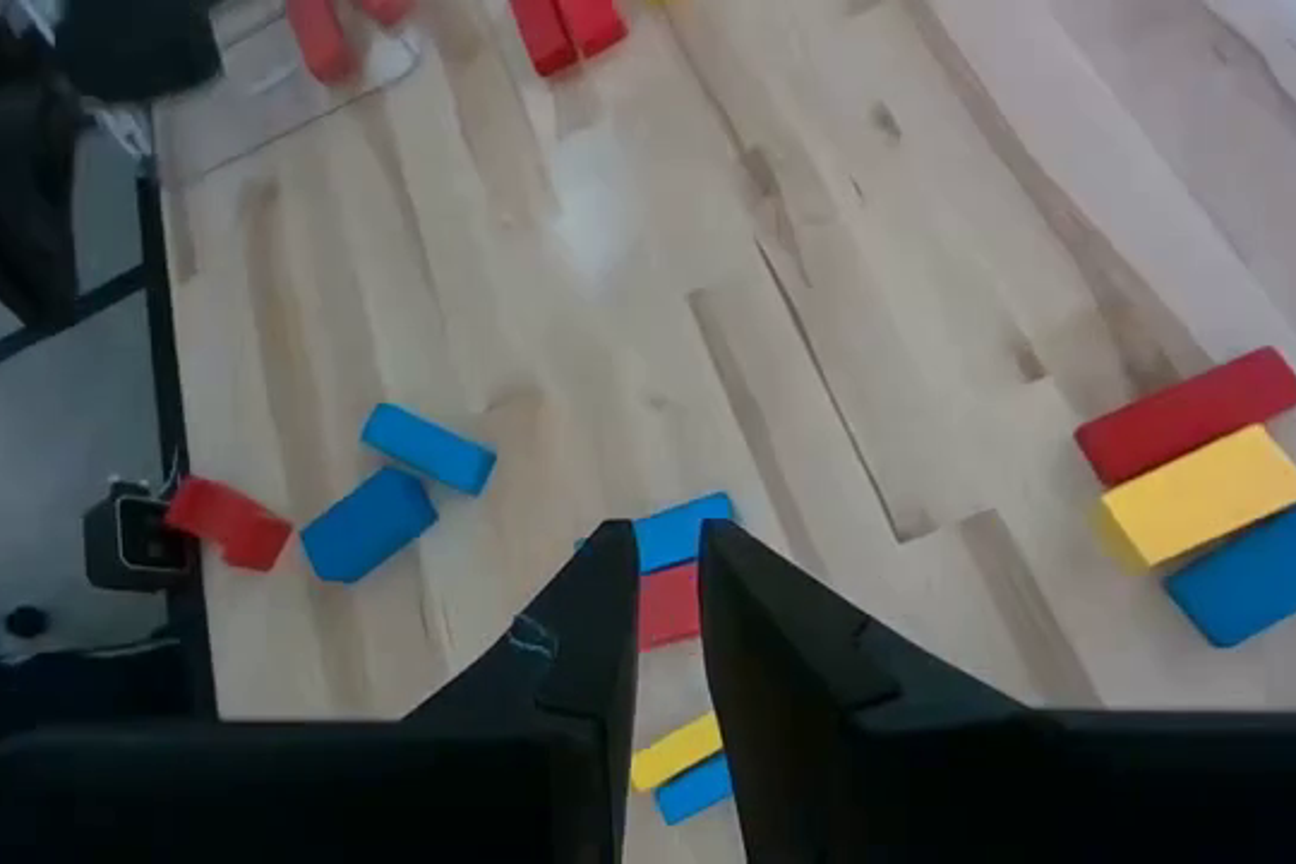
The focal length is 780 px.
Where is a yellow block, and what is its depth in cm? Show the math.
Pixel: (1232, 481)
Edge pixels: (1120, 534), (1288, 457)
Size in the image = sqrt((1288 - 1120)**2 + (534 - 457)**2) = 185 px
Real size ~ 6.3 cm
Depth = focal length * real size / size in the image = 780 * 6.3 / 185 = 26.6 cm
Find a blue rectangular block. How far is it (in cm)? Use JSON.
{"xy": [402, 433], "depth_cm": 41.8}
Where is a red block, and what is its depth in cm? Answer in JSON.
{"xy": [1249, 387], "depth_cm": 29.9}
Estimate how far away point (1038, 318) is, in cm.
34.4
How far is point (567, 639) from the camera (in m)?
0.070
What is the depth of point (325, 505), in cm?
43.9
